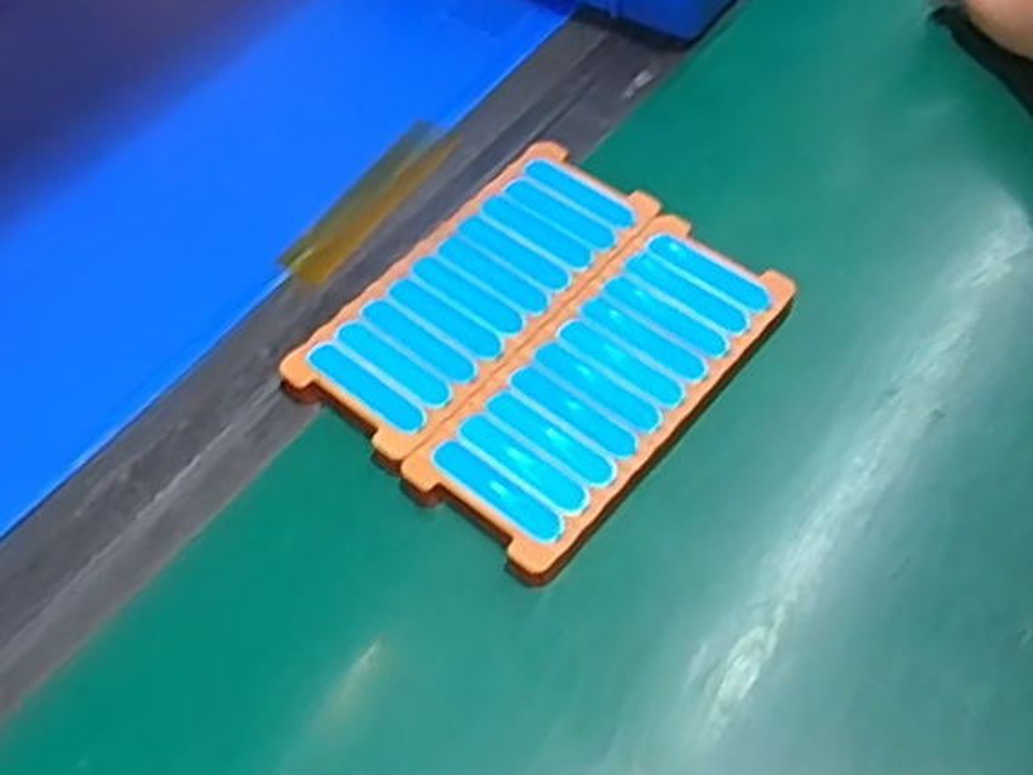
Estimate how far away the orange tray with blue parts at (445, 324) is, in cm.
49.2
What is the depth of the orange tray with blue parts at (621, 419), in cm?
46.1
